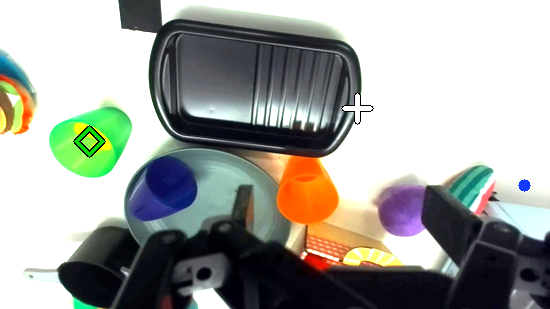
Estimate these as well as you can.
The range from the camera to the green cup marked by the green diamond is 422 mm.
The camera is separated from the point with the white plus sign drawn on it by 388 mm.
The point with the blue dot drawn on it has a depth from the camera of 468 mm.
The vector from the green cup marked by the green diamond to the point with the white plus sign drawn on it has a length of 353 mm.
